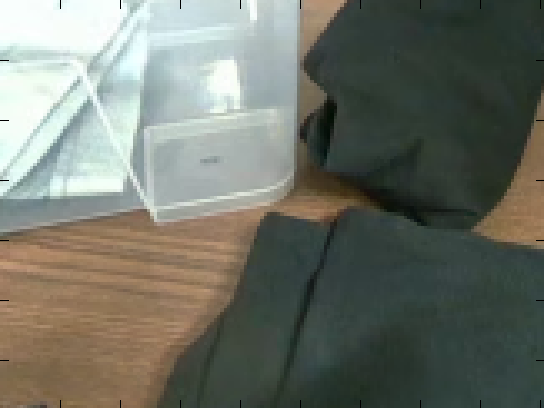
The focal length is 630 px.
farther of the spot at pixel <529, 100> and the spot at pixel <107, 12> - The spot at pixel <529, 100>
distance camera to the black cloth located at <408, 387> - 22 centimetres
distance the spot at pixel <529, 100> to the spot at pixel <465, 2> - 6 centimetres
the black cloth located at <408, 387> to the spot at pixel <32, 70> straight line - 18 centimetres
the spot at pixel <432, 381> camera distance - 22 centimetres
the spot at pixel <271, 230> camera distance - 28 centimetres
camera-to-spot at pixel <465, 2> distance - 33 centimetres
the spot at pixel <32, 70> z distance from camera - 25 centimetres
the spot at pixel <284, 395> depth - 23 centimetres
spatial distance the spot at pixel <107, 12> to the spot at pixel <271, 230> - 11 centimetres
